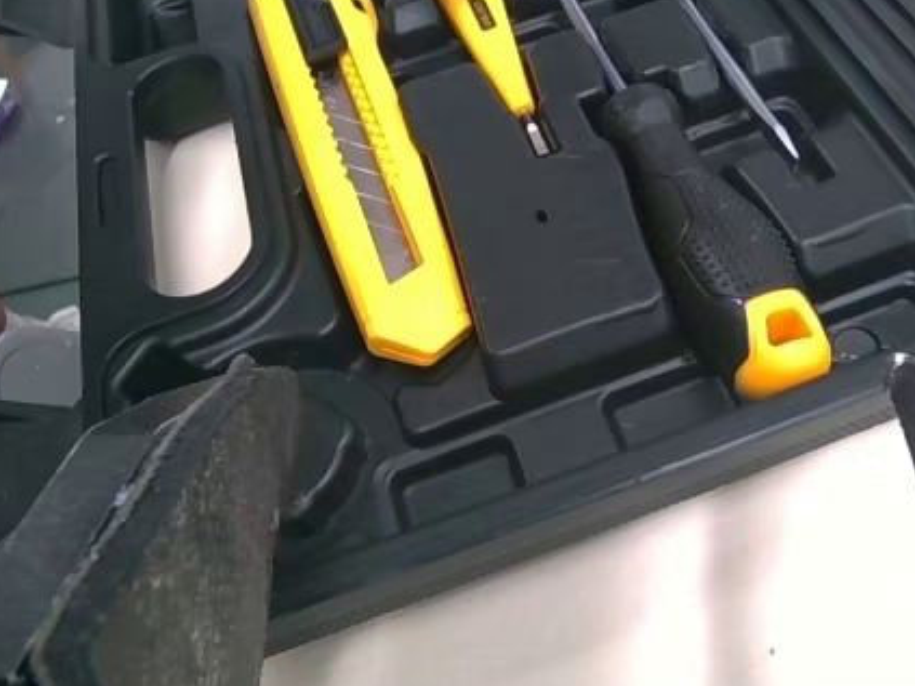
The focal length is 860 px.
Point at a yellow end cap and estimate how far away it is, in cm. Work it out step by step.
Location: (766, 364)
Endpoints: (750, 301), (794, 388)
Apparent span = √((794 − 750)² + (388 − 301)²) = 97 px
True span ≈ 1.8 cm
Depth = focal length × true span ÷ apparent span = 860 × 1.8 ÷ 97 = 16.0 cm
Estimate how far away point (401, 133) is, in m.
0.201
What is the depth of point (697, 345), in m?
0.168
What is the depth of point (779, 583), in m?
0.152
